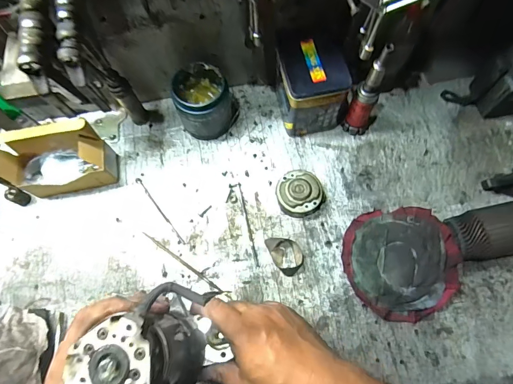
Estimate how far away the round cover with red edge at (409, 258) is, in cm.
50.5
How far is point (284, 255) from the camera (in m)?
0.52
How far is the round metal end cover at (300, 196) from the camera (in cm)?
55.5
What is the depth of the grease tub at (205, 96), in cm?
57.9
